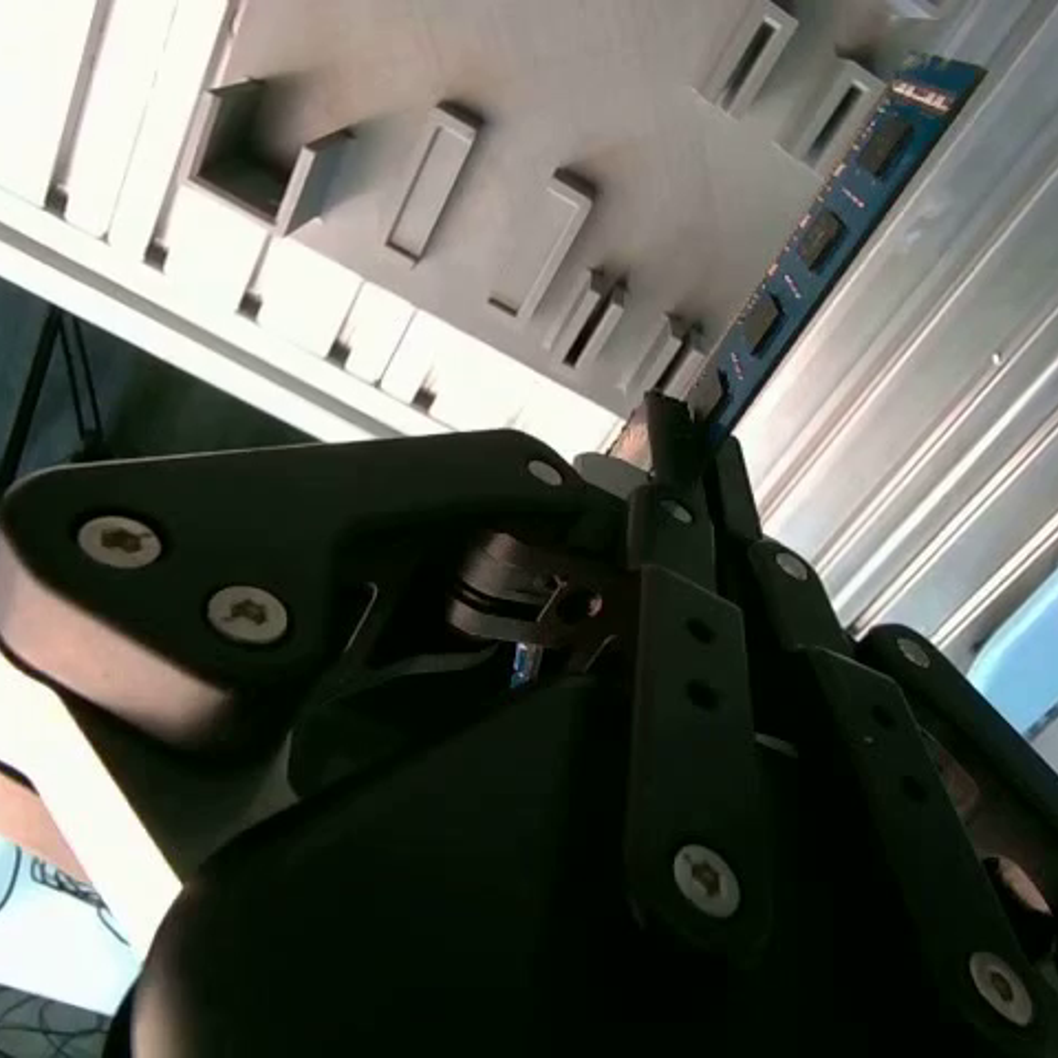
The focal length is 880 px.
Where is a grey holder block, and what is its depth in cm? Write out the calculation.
Position in the image: (448, 137)
Endpoints: (398, 253), (460, 110)
Span in the image = sqrt((460 - 398)^2 + (253 - 110)^2) = 156 px
Actual span ≈ 5.7 cm
Depth = focal length * actual span / span in the image = 880 * 5.7 / 156 = 32.2 cm
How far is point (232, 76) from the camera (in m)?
0.31
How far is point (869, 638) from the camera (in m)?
0.13
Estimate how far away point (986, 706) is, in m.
0.12
